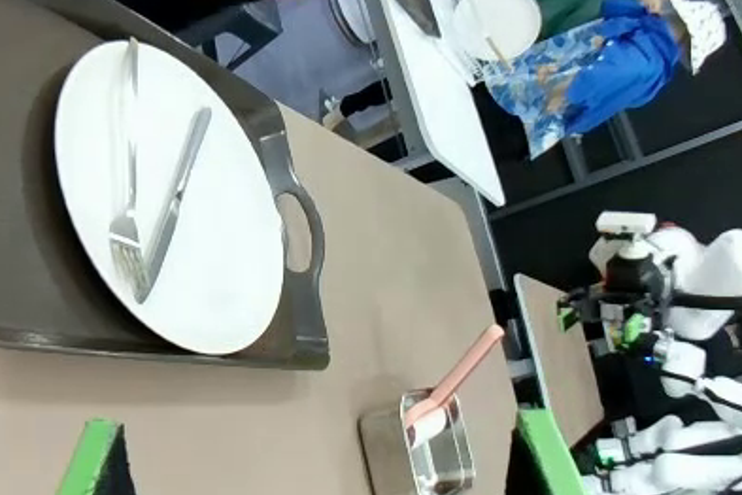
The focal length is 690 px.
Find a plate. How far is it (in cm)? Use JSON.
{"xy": [218, 290], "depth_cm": 53.2}
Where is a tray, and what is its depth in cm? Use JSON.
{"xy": [19, 284], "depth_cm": 38.4}
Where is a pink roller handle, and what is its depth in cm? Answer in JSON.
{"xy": [493, 335], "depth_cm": 70.1}
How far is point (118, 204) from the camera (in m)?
0.464
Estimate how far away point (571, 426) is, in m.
2.210
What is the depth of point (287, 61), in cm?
304.1
